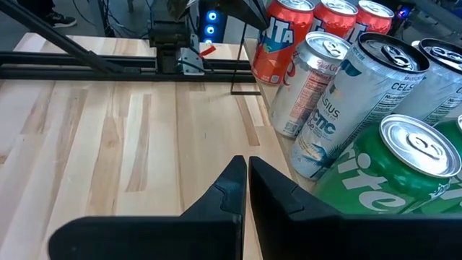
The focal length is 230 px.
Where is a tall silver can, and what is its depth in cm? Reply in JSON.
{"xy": [321, 50], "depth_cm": 23.2}
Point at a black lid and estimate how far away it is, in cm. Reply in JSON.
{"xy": [390, 51], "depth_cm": 17.6}
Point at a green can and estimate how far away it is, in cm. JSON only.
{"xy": [392, 172], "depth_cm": 15.4}
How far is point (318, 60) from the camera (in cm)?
23.0
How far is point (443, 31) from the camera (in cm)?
268.0
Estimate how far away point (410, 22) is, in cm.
309.9
